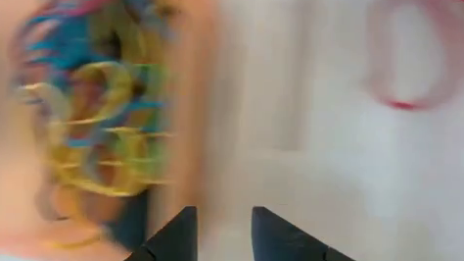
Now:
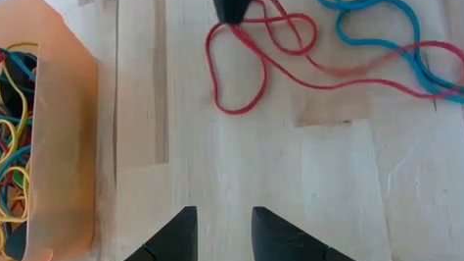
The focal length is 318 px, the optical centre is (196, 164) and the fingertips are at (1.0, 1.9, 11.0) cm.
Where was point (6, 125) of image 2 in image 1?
[108, 71]
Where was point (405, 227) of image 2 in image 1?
out of view
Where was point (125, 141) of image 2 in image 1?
[247, 115]
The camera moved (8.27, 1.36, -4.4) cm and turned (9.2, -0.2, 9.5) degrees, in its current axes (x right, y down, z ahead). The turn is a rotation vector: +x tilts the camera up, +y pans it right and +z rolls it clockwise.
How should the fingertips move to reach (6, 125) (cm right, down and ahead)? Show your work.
In image 1: (108, 71)
Lens distortion: small
With the camera's turn undone = (108, 71) rotated by (-9.2, 0.2, -9.5) degrees = (102, 139)
Parallax in x = 102 - 6 = 96 px
Pixels from centre = 102 - 196 = -94 px
Depth = (focal length * move right - pixels from centre * move ahead) / parallax = (318 * 8.27 - (-94) * (-4.4)) / 96 = (2629.86 - 413.6) / 96 = 2216.26 / 96 = 23.1 cm
Right of the camera: about -14.0 cm
Down from the camera: about -2.9 cm
Offset = (right, down, depth) - fingertips = (-14.0, -2.9, 23.1) - (1.0, 1.9, 11.0) = (-15.0, -4.8, 12.1) cm
Is that point where the fingertips would close? no
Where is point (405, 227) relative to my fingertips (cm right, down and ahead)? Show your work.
In image 1: out of view, so can't triangulate
Depth by eye: about 17.2 cm
Right of the camera = (x - centre x) * depth / focal length = (405 - 196) * 17.2 / 318 = 11.3 cm
Down from the camera = (y - centre y) * depth / focal length = (227 - 164) * 17.2 / 318 = 3.4 cm
Offset = (right, down, depth) - fingertips = (11.3, 3.4, 17.2) - (1.0, 1.9, 11.0) = (10.3, 1.5, 6.2) cm
Is that point where the fingertips would close? no
